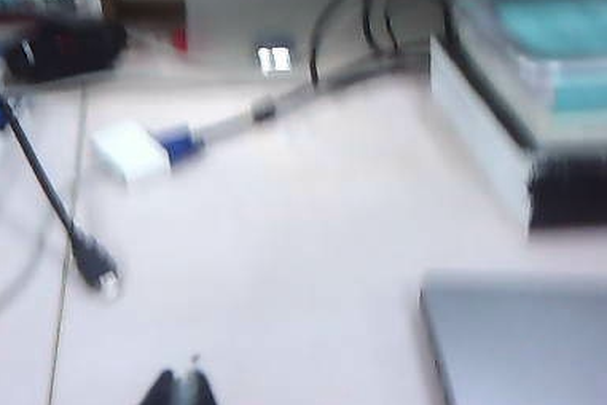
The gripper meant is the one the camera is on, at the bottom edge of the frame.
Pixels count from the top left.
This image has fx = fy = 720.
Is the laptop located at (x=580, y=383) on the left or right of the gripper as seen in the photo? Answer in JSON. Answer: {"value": "right"}
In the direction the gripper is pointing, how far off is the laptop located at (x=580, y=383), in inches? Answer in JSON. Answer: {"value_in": 8.1}
